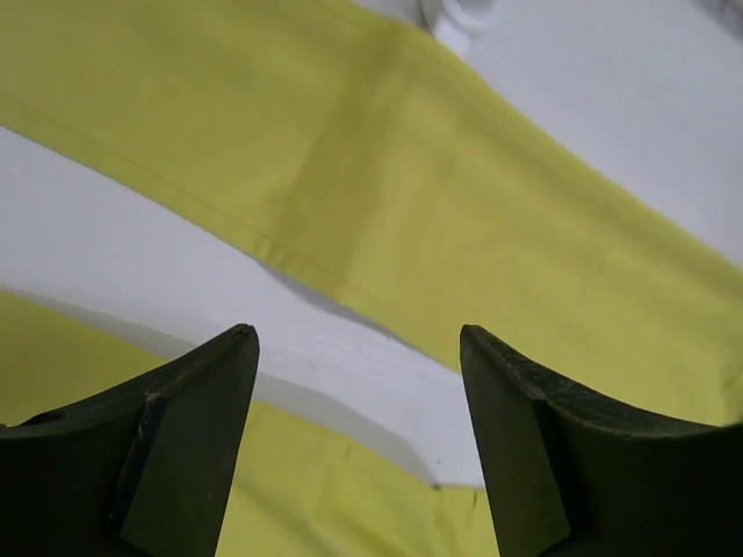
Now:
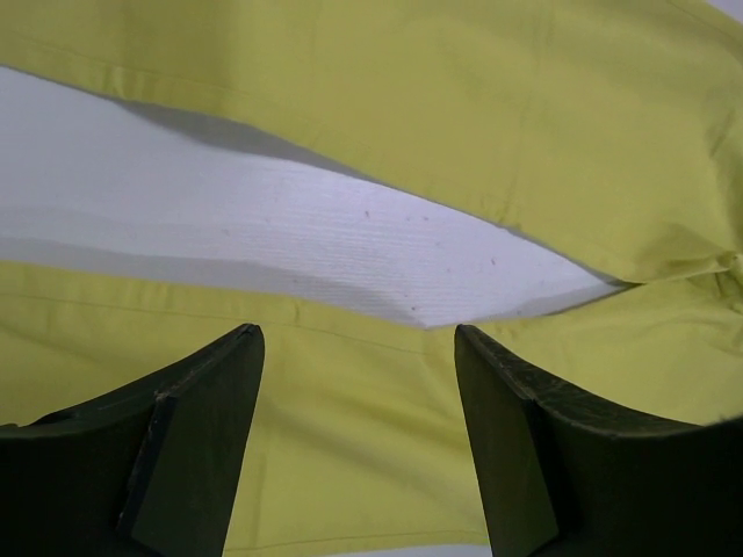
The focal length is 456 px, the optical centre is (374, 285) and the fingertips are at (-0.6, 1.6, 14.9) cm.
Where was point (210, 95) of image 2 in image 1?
[329, 280]
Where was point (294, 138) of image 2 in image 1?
[379, 316]
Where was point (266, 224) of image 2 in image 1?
[340, 369]
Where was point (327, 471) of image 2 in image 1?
out of view
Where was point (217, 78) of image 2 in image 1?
[338, 271]
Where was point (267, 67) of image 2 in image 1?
[376, 269]
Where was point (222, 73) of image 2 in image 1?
[343, 268]
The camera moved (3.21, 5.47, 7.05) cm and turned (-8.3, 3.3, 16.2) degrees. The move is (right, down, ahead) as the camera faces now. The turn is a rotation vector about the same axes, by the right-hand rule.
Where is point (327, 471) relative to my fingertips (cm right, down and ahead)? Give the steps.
In image 1: out of view, so can't triangulate
Depth by eye ≈ 30.5 cm
Right of the camera ≈ -3.2 cm
Down from the camera ≈ 12.6 cm
Offset = (right, down, depth) − fingertips = (-3.2, 12.6, 30.5) − (-0.6, 1.6, 14.9) = (-2.6, 11.0, 15.6) cm
Between the fingers? no
